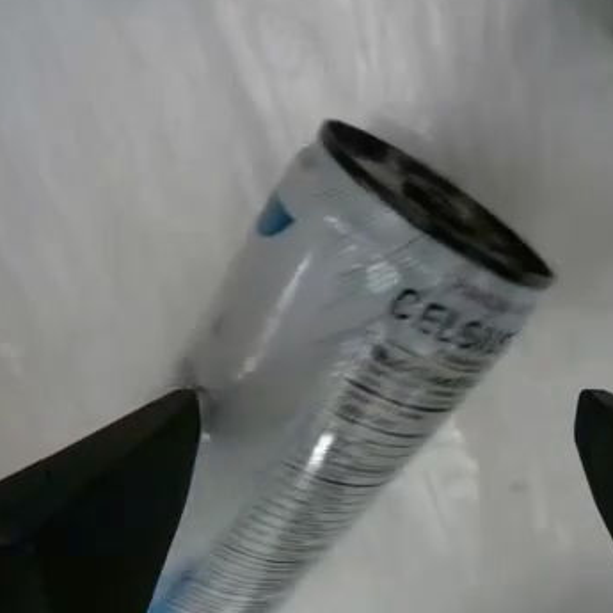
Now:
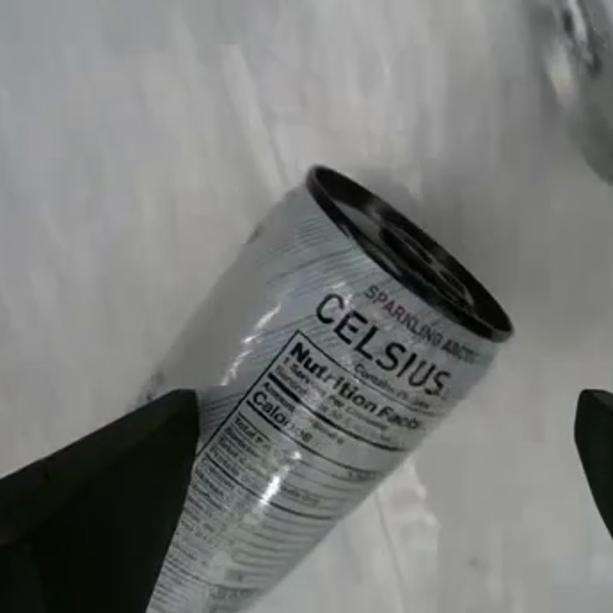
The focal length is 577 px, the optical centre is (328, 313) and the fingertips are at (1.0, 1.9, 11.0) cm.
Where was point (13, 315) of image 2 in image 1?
[31, 295]
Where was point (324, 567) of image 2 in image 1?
[367, 522]
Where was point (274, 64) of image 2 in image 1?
[267, 13]
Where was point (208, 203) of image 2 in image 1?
[215, 164]
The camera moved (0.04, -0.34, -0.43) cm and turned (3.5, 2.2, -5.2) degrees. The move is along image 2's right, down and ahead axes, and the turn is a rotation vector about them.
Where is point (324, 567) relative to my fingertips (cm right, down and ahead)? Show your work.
Same point in image 1: (367, 522)
Lens distortion: small
With the camera's turn undone = (367, 522) rotated by (-3.5, -2.2, 5.2) degrees = (324, 564)
Shift in y = 564 - 567 = -3 px, too small to triangulate
Estimated depth ~ 18.0 cm
Right of the camera = (x - centre x) * depth / focal length = (324 - 328) * 18.0 / 577 = -0.1 cm
Down from the camera = (y - centre y) * depth / focal length = (567 - 313) * 18.0 / 577 = 7.9 cm
Offset = (right, down, depth) - fingertips = (-0.1, 7.9, 18.0) - (1.0, 1.9, 11.0) = (-1.1, 6.0, 7.0) cm
Between the fingers? no
